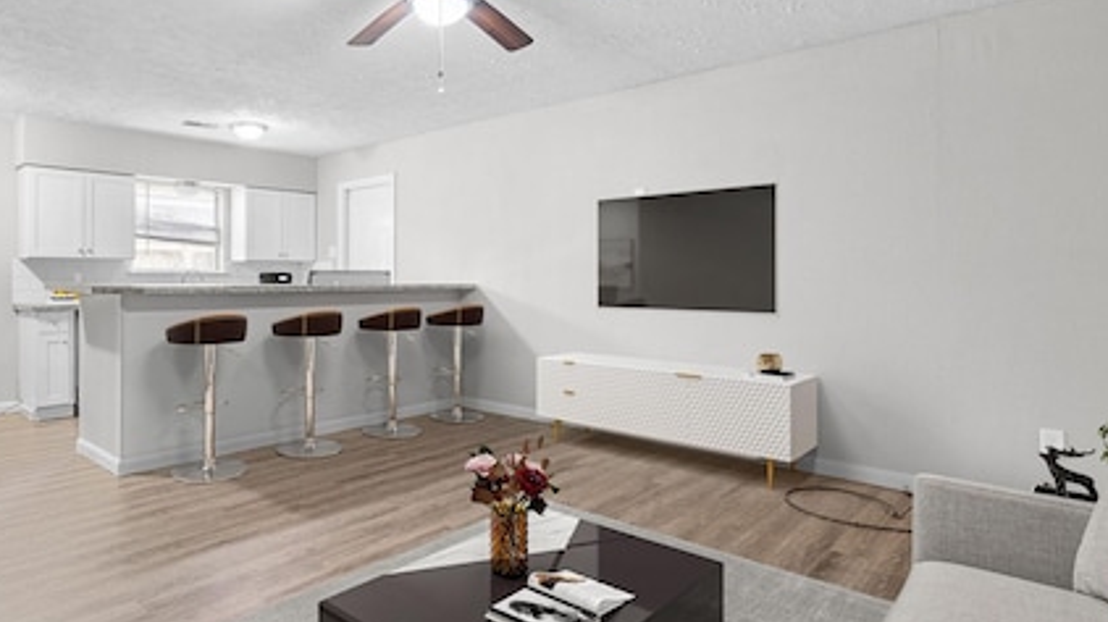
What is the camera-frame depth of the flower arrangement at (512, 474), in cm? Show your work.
Edge pixels: (464, 467), (557, 486)
Physical span parallel to the image plane ≈ 27.3 cm
Span in pixels = √((557 − 464)² + (486 − 467)²) = 95 px
Focal length ≈ 680 px
Depth = focal length × physical span ÷ span in pixels = 680 × 27.3 ÷ 95 = 195.4 cm
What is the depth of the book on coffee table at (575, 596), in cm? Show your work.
Edge pixels: (530, 574), (621, 607)
Physical span parallel to the image plane ≈ 26.6 cm
Span in pixels = √((621 − 530)² + (607 − 574)²) = 97 px
Depth = focal length × physical span ÷ span in pixels = 680 × 26.6 ÷ 97 = 186.5 cm
